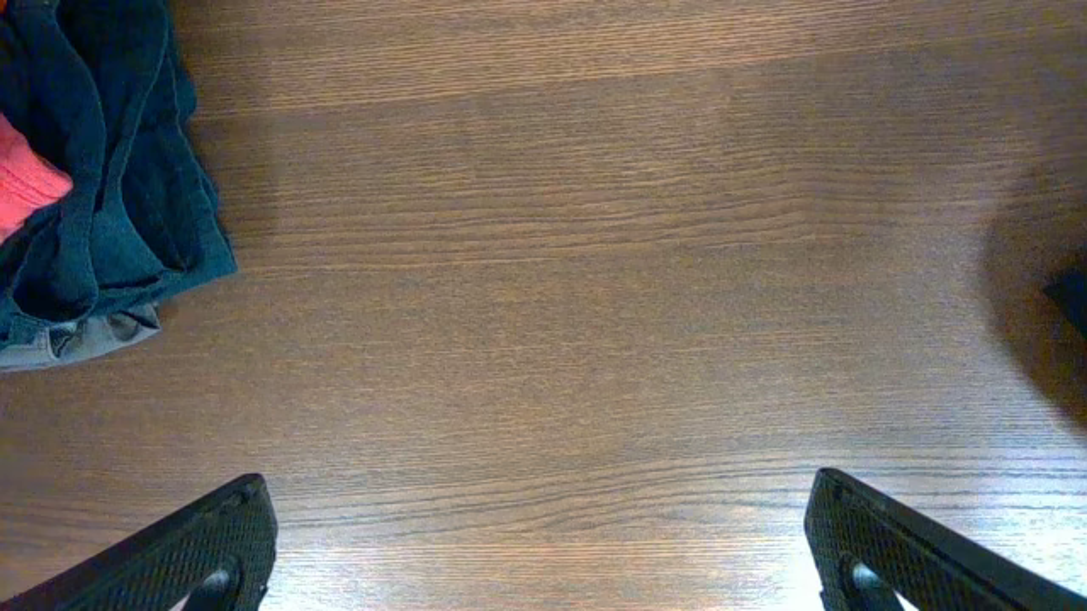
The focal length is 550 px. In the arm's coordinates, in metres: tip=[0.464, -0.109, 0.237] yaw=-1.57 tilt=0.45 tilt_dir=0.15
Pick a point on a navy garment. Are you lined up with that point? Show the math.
Navy garment: pixel (126, 245)
Where the gripper would land: (572, 355)
Offset right in the image ≈ -0.238 m
Offset up in the image ≈ 0.063 m
Image right, in the arm's axes = (cos(yaw), sin(yaw)) = (cos(-1.57), sin(-1.57)) = (0.001, -1.000)
Image up, in the arm's axes = (-sin(yaw), cos(yaw)) = (1.000, 0.001)
Move = offset right * image right + offset up * image up = -0.238 * (0.001, -1.000) + 0.063 * (1.000, 0.001) = (0.063, 0.238) m
Goal = tip + move = (0.464, -0.109) + (0.063, 0.238) = (0.527, 0.129) m
Distance to move = sqrt(0.063^2 + 0.238^2) = 0.246 m
Lined up (within 0.02 m)? 0.246 >= 0.02, so no
